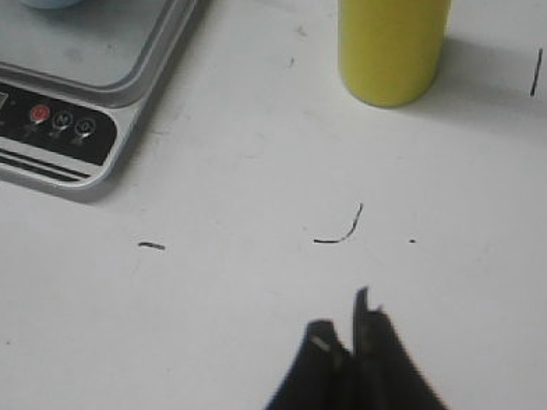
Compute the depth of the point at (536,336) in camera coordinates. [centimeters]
35.9 cm.
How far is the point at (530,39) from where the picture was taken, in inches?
The depth is 17.3 in.
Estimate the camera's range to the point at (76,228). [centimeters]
That's 40.7 cm.
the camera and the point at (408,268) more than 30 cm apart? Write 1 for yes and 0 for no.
1
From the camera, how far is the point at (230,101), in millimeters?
Estimated at 434 mm.
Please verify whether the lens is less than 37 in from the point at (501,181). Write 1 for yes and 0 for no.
1
